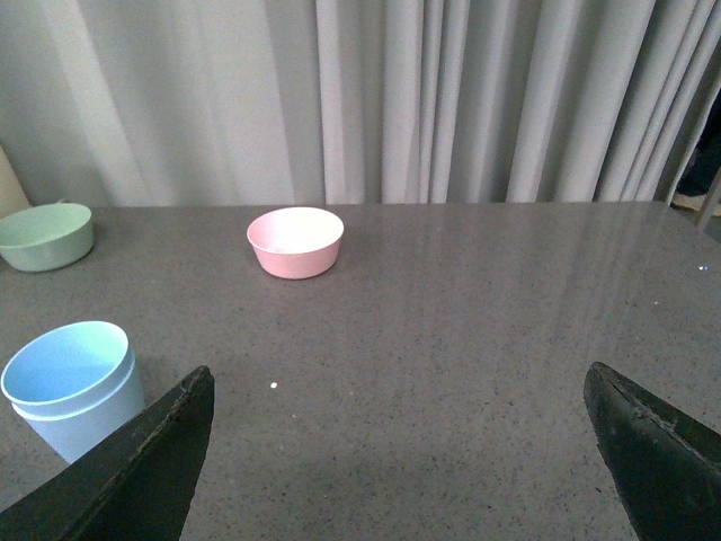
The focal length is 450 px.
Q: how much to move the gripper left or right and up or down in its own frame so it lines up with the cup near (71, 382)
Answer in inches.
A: Left: 9.0 in, down: 6.7 in.
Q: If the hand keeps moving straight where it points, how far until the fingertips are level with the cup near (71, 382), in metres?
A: 0.176 m.
